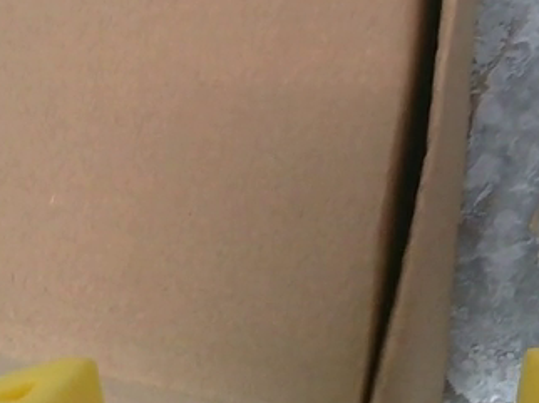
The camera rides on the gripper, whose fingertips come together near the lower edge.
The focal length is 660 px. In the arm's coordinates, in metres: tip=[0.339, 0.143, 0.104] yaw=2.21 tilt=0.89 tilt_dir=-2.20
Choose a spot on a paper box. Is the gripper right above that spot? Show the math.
Paper box: pixel (99, 87)
Spot straight below the gripper: (377, 389)
Gap right in the image: about -0.067 m
Gap up in the image: about 0.075 m
Image right, in the arm's axes = (cos(yaw), sin(yaw)) = (cos(2.21), sin(2.21)) = (-0.597, 0.803)
Image up, in the arm's axes = (-sin(yaw), cos(yaw)) = (-0.803, -0.597)
Move = gap right * image right + gap up * image up = -0.067 * (-0.597, 0.803) + 0.075 * (-0.803, -0.597) = (-0.020, -0.099) m
Goal = tip + move = (0.339, 0.143) + (-0.020, -0.099) = (0.319, 0.044) m
Distance to move = sqrt((-0.020)^2 + (-0.099)^2) = 0.101 m
Lined up (within 0.02 m)? 0.101 >= 0.02, so no
